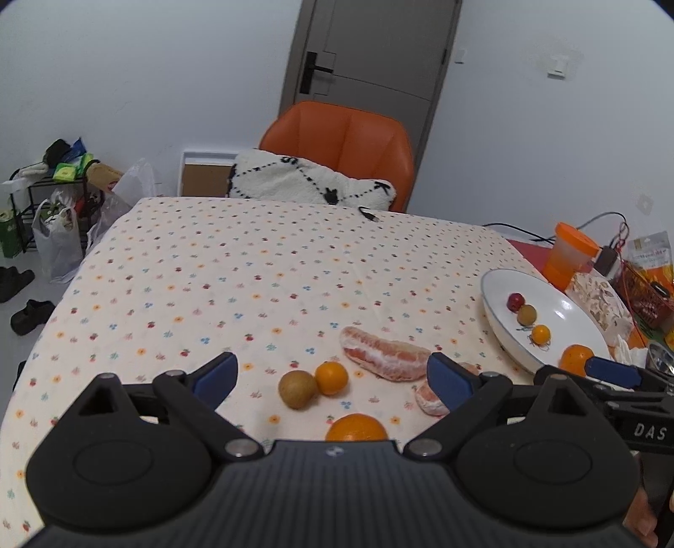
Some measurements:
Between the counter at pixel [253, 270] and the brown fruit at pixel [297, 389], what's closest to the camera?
The brown fruit
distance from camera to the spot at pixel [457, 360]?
281 mm
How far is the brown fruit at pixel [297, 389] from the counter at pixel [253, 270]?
171 mm
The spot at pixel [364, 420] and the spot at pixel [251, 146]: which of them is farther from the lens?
The spot at pixel [251, 146]
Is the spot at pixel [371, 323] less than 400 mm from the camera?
Yes
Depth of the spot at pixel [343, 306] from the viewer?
316 mm
